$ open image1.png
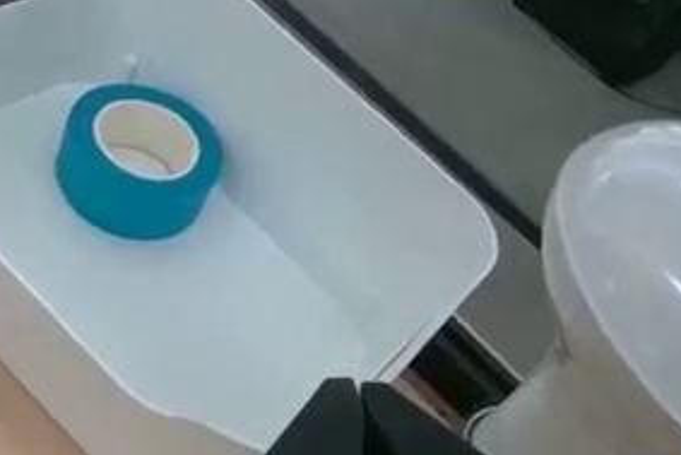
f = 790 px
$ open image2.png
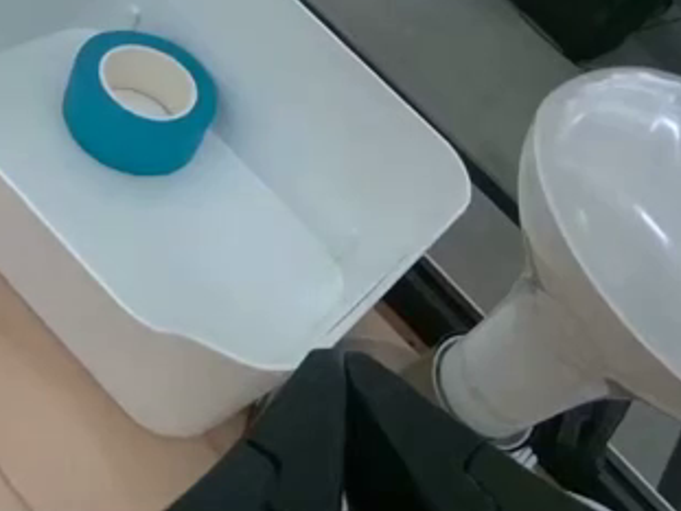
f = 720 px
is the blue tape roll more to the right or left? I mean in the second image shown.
Left.
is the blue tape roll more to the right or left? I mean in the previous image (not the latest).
Left.
